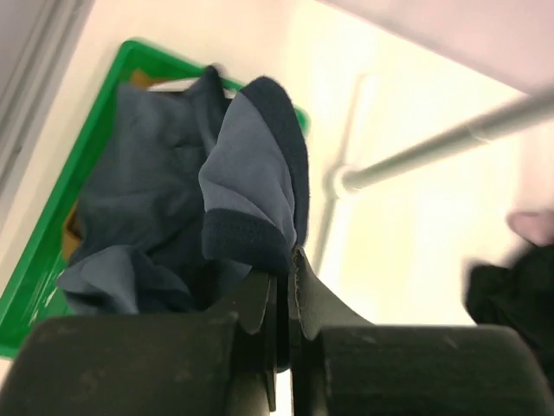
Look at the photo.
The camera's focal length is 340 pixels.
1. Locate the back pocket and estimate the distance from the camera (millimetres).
back pocket not visible
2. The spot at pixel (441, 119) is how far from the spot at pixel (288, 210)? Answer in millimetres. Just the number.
568
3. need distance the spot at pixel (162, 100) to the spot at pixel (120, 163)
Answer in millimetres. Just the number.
87
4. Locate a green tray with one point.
(35, 295)
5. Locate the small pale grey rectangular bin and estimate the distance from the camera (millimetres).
not found
